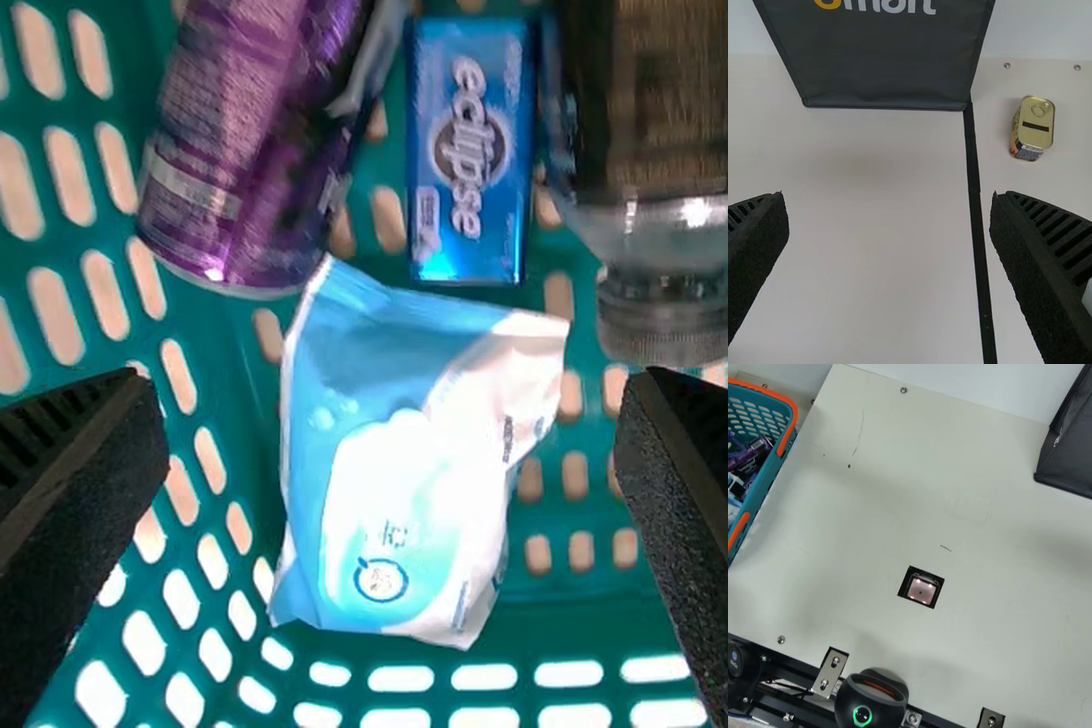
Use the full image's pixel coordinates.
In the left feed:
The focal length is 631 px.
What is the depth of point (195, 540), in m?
0.211
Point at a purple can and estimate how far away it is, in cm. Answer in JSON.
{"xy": [258, 118], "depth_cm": 15.6}
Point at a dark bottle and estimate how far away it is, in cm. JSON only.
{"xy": [670, 313], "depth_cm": 16.6}
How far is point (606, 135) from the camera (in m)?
0.146
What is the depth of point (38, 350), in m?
0.157
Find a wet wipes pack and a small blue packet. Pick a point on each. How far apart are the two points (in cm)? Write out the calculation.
Wet wipes pack: at (395, 509), depth ~ 19.8 cm
Small blue packet: at (470, 148), depth ~ 18.5 cm
Offset across the image ~ 11.2 cm
Depth offset = 19.8 - 18.5 = 1.3 cm
Total distance = sqrt(offset across the image**2 + depth offset**2) = sqrt(11.2**2 + 1.3**2) = 11.3 cm
